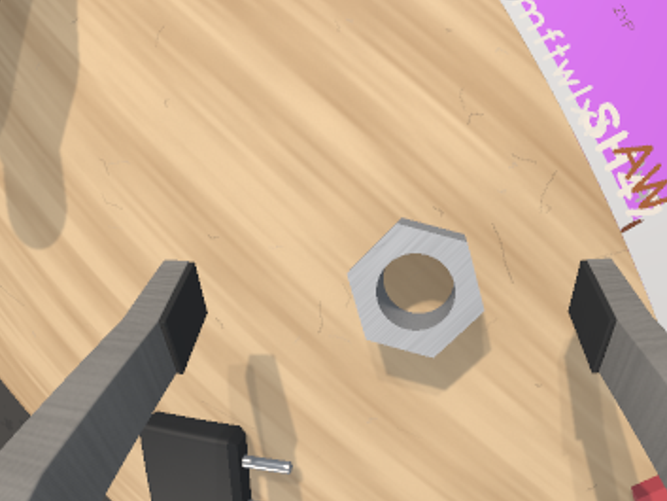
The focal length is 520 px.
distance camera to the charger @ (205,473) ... 16.0 centimeters.
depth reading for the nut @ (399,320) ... 14.0 centimeters.
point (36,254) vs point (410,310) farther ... Point (36,254).
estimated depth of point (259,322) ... 16.2 centimeters.
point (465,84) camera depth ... 13.8 centimeters.
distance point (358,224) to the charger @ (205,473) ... 9.6 centimeters.
